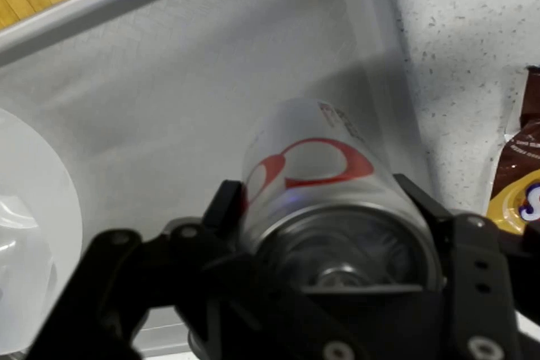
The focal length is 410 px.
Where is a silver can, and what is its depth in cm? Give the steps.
Position in the image: (310, 162)
Endpoints: (244, 195), (407, 195)
Apparent span = 407 - 244 = 163 px
Physical span: about 5.4 cm
Depth = focal length * physical span / apparent span = 410 * 5.4 / 163 = 13.6 cm
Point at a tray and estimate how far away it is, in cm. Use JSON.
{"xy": [187, 72], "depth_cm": 26.8}
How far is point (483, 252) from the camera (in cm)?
9.7
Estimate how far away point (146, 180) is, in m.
0.314
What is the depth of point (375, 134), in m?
0.270
